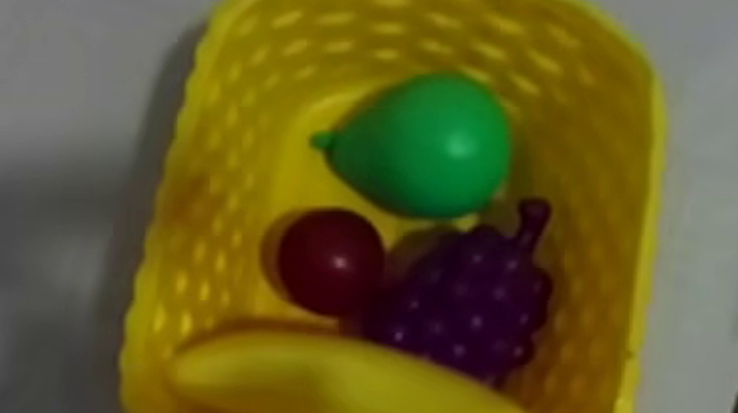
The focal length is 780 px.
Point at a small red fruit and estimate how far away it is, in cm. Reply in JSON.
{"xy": [329, 260], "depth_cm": 33.1}
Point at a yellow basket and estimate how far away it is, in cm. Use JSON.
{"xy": [357, 17], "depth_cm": 31.3}
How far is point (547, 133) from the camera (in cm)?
34.4
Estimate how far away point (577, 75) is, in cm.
31.6
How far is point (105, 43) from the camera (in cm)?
35.8
